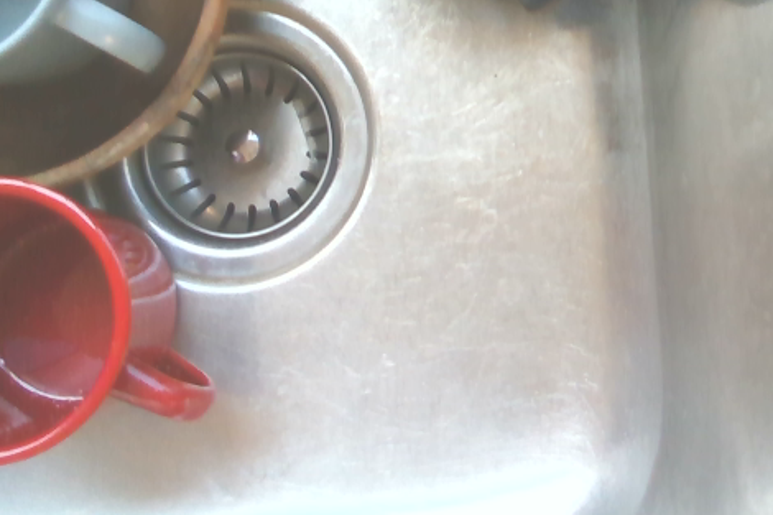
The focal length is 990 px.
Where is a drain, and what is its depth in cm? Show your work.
Pixel: (240, 165)
Edge pixels: (190, 227), (307, 79)
Span in the image = √((307 − 190)² + (227 − 79)²) = 189 px
Real span ≈ 7.3 cm
Depth = focal length × real span ÷ span in the image = 990 × 7.3 ÷ 189 = 38.2 cm
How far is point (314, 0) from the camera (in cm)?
39.3
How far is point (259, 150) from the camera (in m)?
0.391
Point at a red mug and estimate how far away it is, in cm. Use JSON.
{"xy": [64, 292], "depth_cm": 37.3}
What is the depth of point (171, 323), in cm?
37.1
